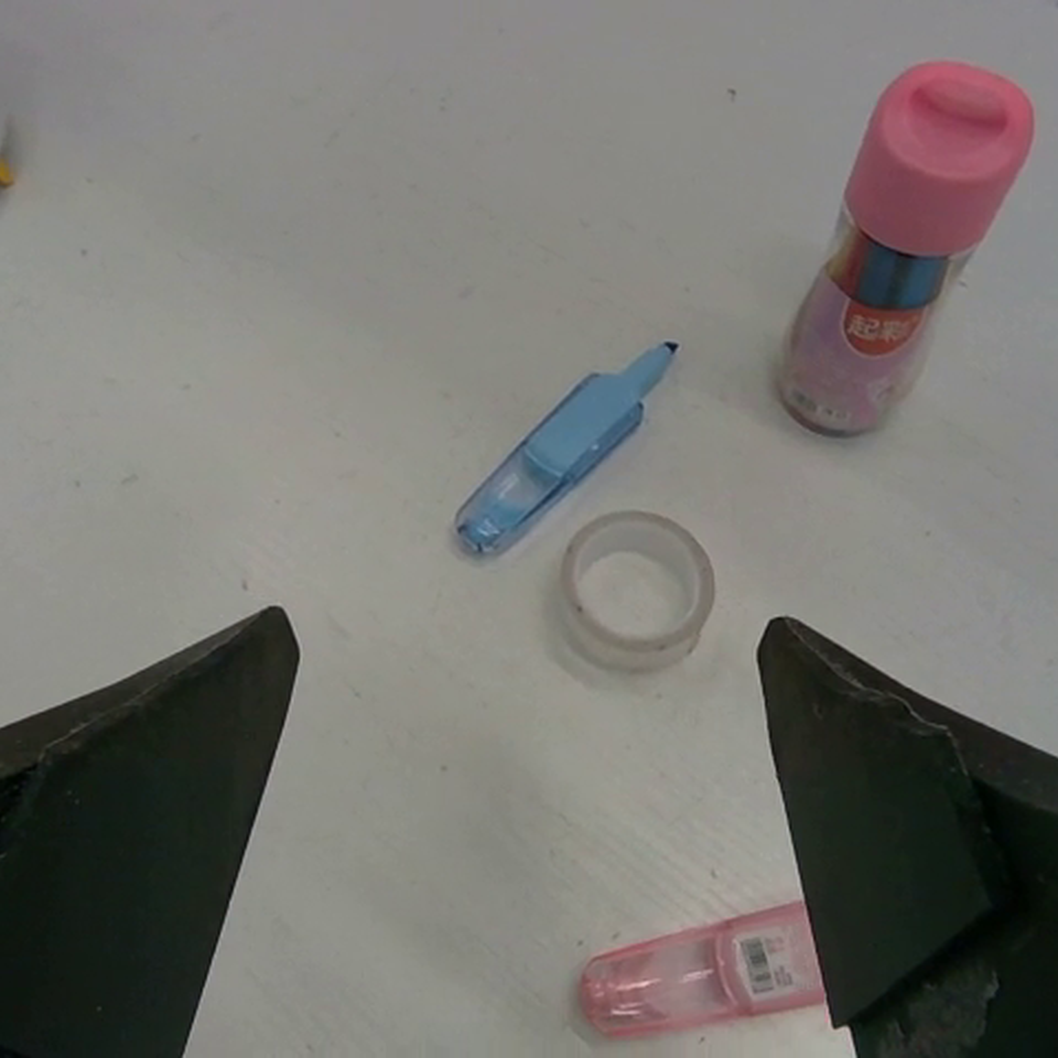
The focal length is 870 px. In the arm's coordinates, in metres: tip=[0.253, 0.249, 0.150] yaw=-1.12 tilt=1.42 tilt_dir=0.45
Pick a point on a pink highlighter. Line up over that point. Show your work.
Pink highlighter: at (739, 968)
Where the gripper would land: (547, 818)
Gap right in the picture ≈ 0.052 m
Gap up in the picture ≈ -0.043 m
Picture right, in the arm's axes = (cos(yaw), sin(yaw)) = (cos(-1.12), sin(-1.12)) = (0.436, -0.900)
Picture up, in the arm's axes = (-sin(yaw), cos(yaw)) = (0.900, 0.436)
Move = gap right × picture right + gap up × picture up = 0.052 × (0.436, -0.900) + (-0.043) × (0.900, 0.436) = (-0.016, -0.066) m
Goal = tip + move = (0.253, 0.249) + (-0.016, -0.066) = (0.237, 0.183) m
Length of the move = √((-0.016)² + (-0.066)²) = 0.068 m
Lined up before moving (within 0.02 m)? 0.068 ≥ 0.02, so no
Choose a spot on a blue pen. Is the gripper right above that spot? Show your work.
Blue pen: at (600, 408)
Where the gripper would land: (547, 818)
Gap right in the picture ≈ 0.019 m
Gap up in the picture ≈ 0.142 m
Picture right, in the arm's axes = (cos(yaw), sin(yaw)) = (cos(-1.12), sin(-1.12)) = (0.436, -0.900)
Picture up, in the arm's axes = (-sin(yaw), cos(yaw)) = (0.900, 0.436)
Move = gap right × picture right + gap up × picture up = 0.019 × (0.436, -0.900) + 0.142 × (0.900, 0.436) = (0.136, 0.045) m
Goal = tip + move = (0.253, 0.249) + (0.136, 0.045) = (0.389, 0.294) m
Length of the move = √(0.136² + 0.045²) = 0.143 m
Lined up (within 0.02 m)? 0.143 ≥ 0.02, so no
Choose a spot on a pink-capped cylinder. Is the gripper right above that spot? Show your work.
Pink-capped cylinder: at (944, 153)
Where the gripper would land: (547, 818)
Gap right in the picture ≈ 0.105 m
Gap up in the picture ≈ 0.137 m
Picture right, in the arm's axes = (cos(yaw), sin(yaw)) = (cos(-1.12), sin(-1.12)) = (0.436, -0.900)
Picture up, in the arm's axes = (-sin(yaw), cos(yaw)) = (0.900, 0.436)
Move = gap right × picture right + gap up × picture up = 0.105 × (0.436, -0.900) + 0.137 × (0.900, 0.436) = (0.169, -0.035) m
Goal = tip + move = (0.253, 0.249) + (0.169, -0.035) = (0.422, 0.214) m
Length of the move = √(0.169² + (-0.035)²) = 0.173 m
Lined up (within 0.02 m)? 0.173 ≥ 0.02, so no
